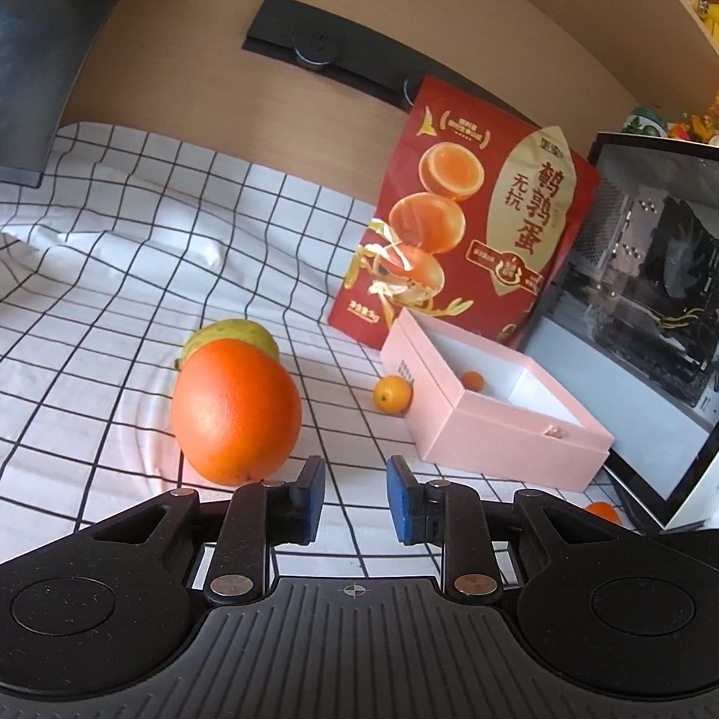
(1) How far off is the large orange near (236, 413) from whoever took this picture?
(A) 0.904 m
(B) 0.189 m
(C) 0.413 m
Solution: B
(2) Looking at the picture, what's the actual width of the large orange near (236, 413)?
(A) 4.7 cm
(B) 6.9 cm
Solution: B
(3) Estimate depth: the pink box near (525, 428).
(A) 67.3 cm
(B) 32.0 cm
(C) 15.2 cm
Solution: B
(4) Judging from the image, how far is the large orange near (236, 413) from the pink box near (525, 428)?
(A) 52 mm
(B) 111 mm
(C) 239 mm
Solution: C
